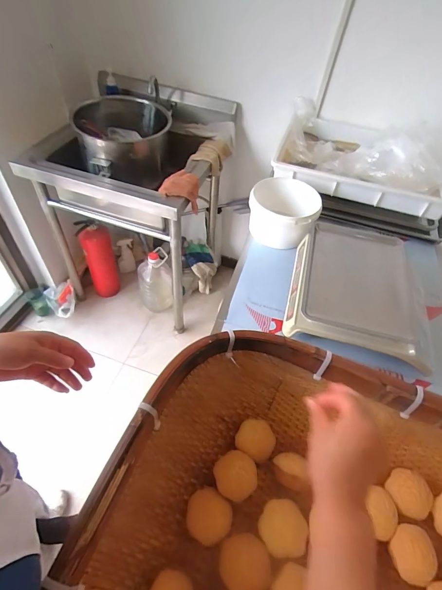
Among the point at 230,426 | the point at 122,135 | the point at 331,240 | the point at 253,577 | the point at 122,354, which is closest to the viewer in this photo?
the point at 253,577

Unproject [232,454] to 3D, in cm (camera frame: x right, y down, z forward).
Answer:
(2.0, 26.3, 54.4)

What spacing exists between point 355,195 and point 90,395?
4.289 ft

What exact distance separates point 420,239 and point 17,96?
140.4 centimetres

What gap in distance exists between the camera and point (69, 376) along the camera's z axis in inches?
18.75

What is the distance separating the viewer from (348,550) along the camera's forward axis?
28.2 cm

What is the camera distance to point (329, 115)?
134.6 cm

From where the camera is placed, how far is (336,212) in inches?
43.95

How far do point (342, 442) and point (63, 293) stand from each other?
4.957 ft

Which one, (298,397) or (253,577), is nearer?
(253,577)

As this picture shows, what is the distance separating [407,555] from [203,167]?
50.06 inches

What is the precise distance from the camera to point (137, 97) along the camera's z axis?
1.268 m

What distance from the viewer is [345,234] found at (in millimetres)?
888

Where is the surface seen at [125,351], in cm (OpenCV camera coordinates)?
(-44.0, 26.1, 150.9)

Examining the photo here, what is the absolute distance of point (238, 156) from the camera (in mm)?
1476

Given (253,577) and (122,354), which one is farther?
(122,354)

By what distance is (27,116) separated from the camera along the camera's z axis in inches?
44.78

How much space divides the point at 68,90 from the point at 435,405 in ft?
4.838

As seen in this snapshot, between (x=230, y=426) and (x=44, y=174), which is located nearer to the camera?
(x=230, y=426)

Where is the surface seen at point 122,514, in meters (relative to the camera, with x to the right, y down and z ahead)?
(-0.133, 0.295, 0.442)

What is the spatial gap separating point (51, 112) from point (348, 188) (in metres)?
1.028

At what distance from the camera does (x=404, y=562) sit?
489 millimetres

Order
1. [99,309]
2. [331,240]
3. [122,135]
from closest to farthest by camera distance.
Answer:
[331,240], [122,135], [99,309]
